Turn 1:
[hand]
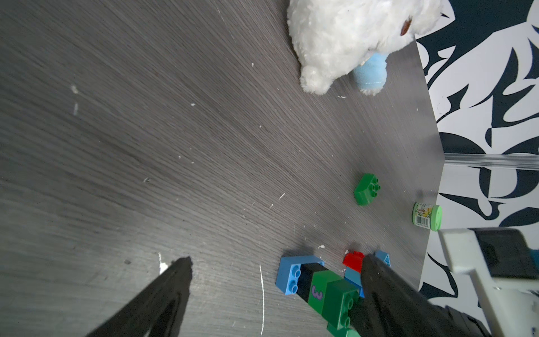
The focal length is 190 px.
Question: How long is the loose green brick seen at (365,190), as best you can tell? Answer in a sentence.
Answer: I'd say 0.056 metres.

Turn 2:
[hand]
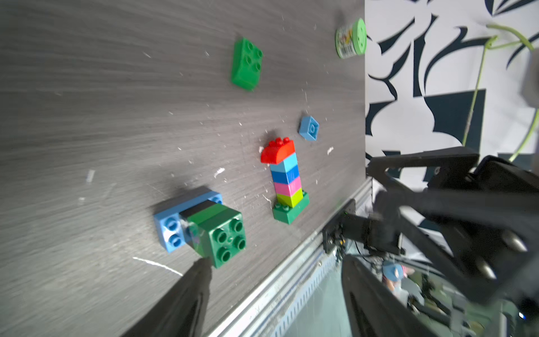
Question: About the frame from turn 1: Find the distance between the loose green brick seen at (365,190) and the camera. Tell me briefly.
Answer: Maybe 0.316 metres.

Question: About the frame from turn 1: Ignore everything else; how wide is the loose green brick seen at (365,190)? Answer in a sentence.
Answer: I'd estimate 0.036 metres.

